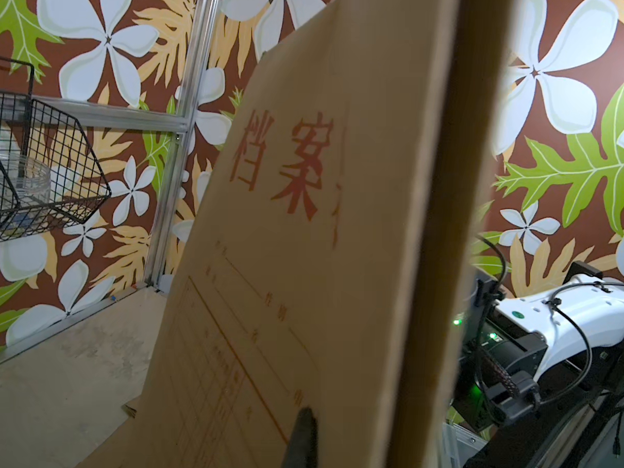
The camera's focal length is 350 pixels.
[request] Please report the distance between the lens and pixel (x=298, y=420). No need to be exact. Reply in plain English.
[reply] That's 8 centimeters.
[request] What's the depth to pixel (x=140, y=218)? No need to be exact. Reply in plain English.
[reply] It's 83 centimeters away.
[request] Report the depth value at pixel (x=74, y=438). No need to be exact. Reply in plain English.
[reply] It's 50 centimeters away.
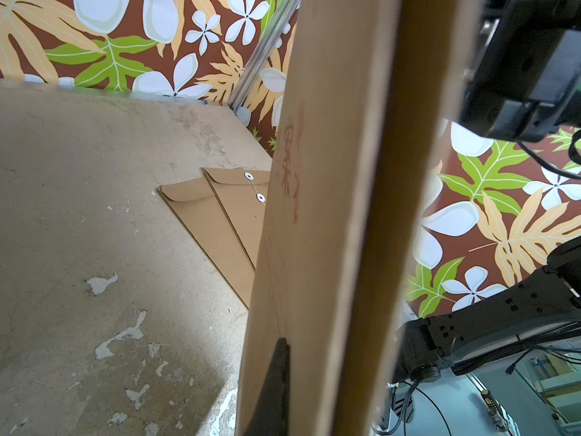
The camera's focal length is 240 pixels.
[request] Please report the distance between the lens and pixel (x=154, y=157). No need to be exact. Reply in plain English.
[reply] That's 47 centimeters.
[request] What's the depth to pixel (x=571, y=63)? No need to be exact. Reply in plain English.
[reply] It's 11 centimeters away.
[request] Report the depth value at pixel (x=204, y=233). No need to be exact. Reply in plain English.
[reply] It's 44 centimeters away.
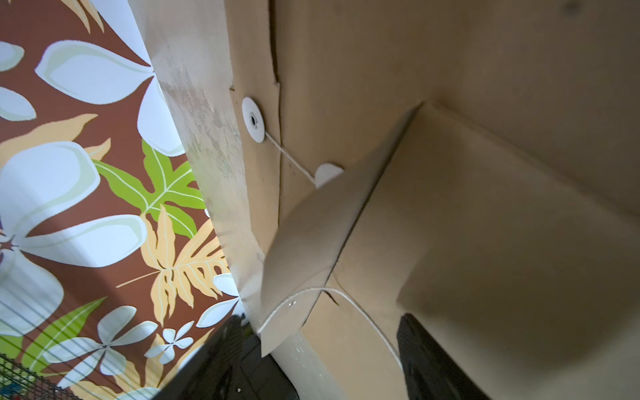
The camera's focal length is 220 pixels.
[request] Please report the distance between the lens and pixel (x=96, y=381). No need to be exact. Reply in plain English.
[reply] That's 41 centimeters.
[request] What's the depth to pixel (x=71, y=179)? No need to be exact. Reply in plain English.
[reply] It's 29 centimeters away.
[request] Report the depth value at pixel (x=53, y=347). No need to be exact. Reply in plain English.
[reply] It's 35 centimeters away.
